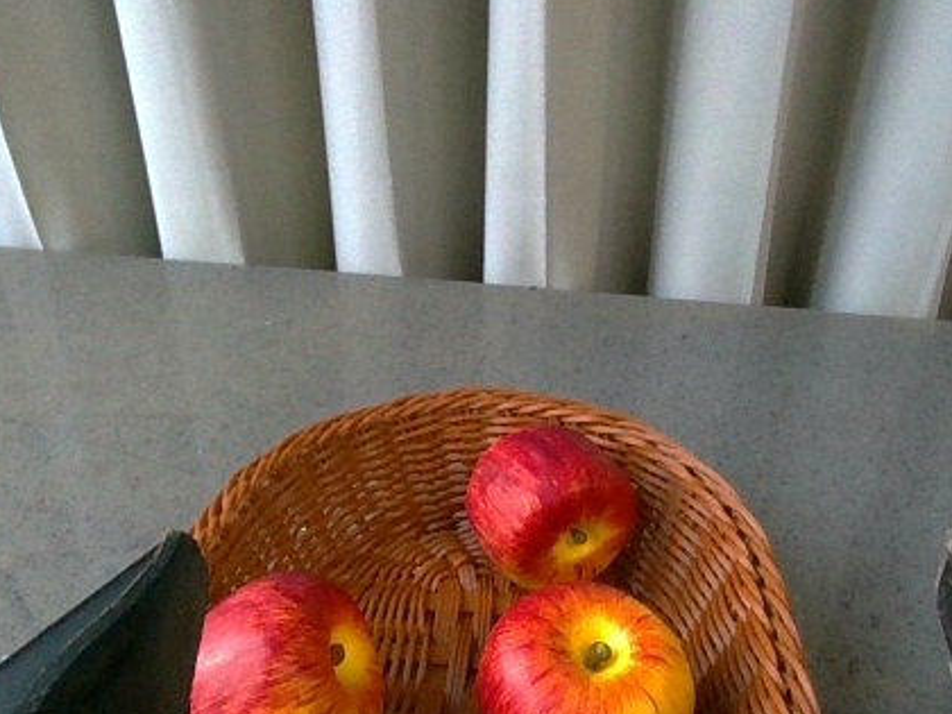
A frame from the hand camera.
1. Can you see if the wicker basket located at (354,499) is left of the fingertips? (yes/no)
Yes.
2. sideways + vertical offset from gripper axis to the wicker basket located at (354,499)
2.7 in to the left, 7.7 in down.
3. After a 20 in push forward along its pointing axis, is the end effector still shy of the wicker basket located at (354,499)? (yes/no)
No.
